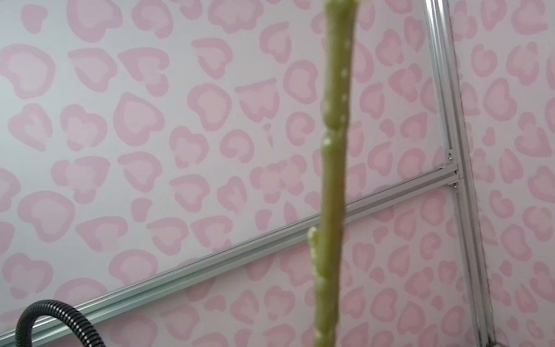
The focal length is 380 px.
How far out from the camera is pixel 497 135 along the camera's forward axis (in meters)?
0.69

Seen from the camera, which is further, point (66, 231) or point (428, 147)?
point (428, 147)

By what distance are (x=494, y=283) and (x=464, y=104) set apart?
0.38 metres

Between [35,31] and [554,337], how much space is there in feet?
3.28

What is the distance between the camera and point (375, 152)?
741 millimetres

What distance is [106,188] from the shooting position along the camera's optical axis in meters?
0.62

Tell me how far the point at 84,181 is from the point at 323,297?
624 mm

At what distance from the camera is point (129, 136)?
2.061 feet

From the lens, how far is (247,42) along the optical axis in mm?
668

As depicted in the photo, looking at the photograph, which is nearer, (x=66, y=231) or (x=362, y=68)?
(x=66, y=231)

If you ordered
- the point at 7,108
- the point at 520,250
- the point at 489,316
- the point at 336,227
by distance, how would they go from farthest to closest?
the point at 489,316 → the point at 520,250 → the point at 7,108 → the point at 336,227

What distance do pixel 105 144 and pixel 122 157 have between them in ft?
0.10

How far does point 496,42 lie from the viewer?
645mm

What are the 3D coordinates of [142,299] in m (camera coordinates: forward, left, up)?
(0.609, 0.210, -0.189)

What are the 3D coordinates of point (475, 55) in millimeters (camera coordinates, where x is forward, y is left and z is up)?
(692, -375, 207)

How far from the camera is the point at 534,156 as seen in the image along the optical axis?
621mm

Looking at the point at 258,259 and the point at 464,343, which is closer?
the point at 258,259

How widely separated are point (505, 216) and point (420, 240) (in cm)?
17.3

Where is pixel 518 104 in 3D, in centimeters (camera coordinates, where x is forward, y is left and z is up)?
(63.1, -42.4, 11.3)

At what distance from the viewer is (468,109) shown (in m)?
0.74

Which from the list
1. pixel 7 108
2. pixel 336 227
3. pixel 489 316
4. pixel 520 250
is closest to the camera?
pixel 336 227

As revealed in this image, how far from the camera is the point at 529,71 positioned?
1.967ft

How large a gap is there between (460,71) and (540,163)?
0.749 ft
